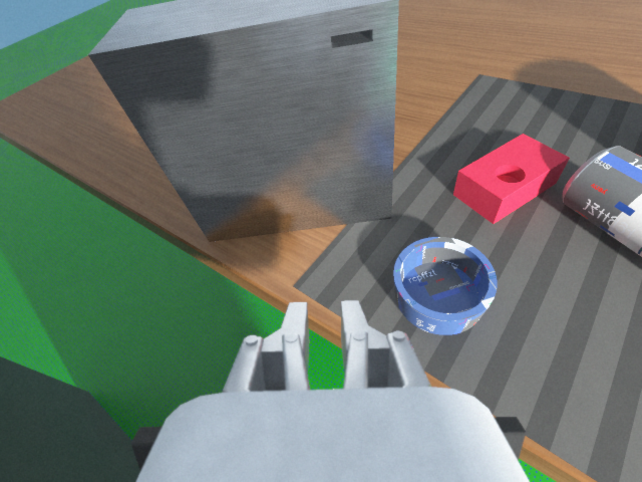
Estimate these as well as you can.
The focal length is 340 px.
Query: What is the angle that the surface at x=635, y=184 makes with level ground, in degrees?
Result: 31°.
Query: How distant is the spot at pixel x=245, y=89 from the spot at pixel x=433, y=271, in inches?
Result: 7.3 in.
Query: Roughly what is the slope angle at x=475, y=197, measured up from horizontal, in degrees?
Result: 90°.
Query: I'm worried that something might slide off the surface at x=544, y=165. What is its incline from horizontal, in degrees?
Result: 1°.
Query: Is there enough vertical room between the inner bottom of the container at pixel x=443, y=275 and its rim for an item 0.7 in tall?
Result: Yes.
